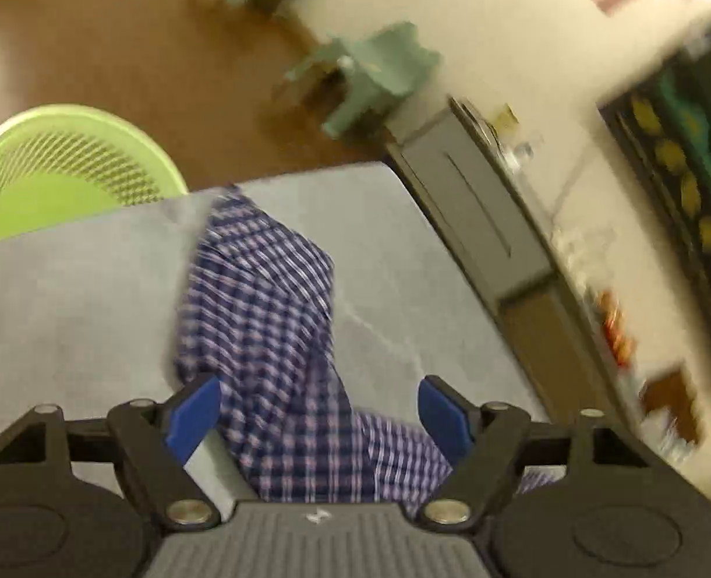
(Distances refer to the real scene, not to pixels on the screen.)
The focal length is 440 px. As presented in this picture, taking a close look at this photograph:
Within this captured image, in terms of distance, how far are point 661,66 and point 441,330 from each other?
4.733 feet

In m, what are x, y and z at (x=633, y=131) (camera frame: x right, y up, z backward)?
(0.983, 0.530, -1.222)

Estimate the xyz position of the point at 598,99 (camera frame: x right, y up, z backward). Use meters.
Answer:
(0.900, 0.671, -1.303)

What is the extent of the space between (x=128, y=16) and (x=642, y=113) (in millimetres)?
1786

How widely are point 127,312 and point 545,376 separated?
142.5 cm

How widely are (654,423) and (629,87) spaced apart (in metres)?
1.187

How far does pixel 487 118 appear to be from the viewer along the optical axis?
1.521 metres

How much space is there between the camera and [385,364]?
331 mm

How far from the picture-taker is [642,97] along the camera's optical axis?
3.812 ft

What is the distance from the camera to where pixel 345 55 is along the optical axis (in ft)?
4.552

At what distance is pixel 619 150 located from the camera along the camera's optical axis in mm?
1314

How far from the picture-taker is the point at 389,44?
1.487 metres

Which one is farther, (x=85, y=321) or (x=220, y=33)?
(x=220, y=33)

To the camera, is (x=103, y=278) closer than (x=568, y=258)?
Yes

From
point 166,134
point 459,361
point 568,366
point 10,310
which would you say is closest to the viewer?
point 10,310

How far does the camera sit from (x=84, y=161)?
1.448 ft

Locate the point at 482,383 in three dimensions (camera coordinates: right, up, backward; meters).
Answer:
(0.133, -0.097, -0.434)

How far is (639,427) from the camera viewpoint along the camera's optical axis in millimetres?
1265

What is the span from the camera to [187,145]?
3.445ft

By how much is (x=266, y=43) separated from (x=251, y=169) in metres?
0.813

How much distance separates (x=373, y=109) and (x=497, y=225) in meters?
0.620

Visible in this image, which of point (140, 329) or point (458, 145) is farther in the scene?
point (458, 145)

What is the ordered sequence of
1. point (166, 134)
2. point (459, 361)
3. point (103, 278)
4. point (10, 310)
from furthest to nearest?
point (166, 134), point (459, 361), point (103, 278), point (10, 310)
